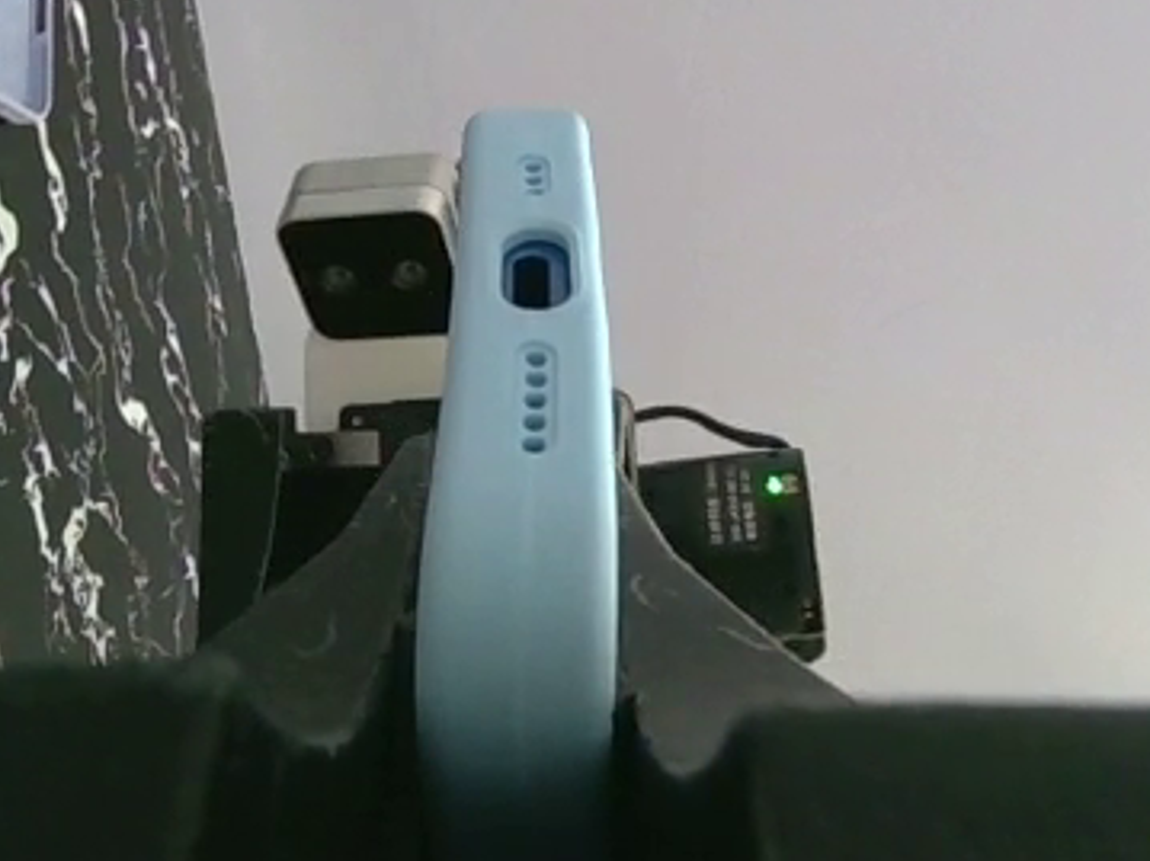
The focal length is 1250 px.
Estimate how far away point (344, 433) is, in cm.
30.5
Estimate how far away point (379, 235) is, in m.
0.293
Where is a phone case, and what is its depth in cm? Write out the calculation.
Pixel: (520, 507)
Endpoints: (421, 585), (616, 585)
Size in the image = 616 - 421 = 195 px
Real size ~ 1.3 cm
Depth = focal length * real size / size in the image = 1250 * 1.3 / 195 = 8.3 cm
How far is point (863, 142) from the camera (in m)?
0.778
